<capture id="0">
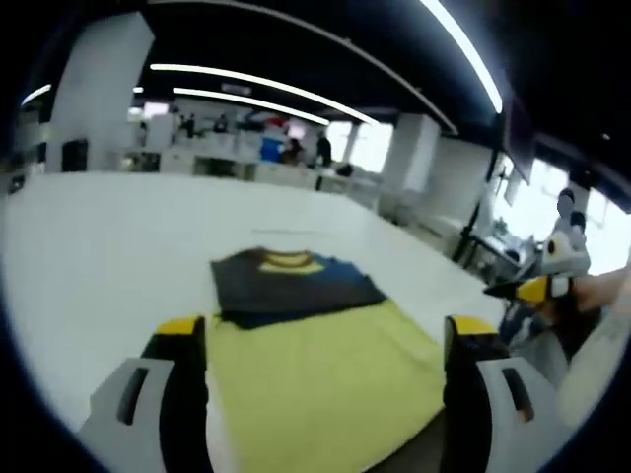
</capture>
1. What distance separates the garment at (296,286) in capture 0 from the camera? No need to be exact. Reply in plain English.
Maybe 15 inches.
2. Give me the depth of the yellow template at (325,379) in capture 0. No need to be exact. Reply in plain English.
I'd estimate 8 inches.
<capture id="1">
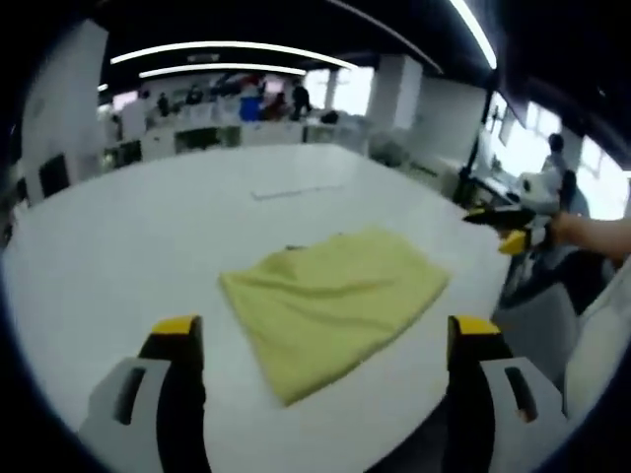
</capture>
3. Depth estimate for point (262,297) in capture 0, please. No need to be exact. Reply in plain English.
It's about 13 inches away.
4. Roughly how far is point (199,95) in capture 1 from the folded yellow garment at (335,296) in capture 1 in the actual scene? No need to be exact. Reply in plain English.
Just about 247 inches.
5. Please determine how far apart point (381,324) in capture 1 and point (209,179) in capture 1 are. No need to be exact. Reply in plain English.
The distance is about 25 inches.
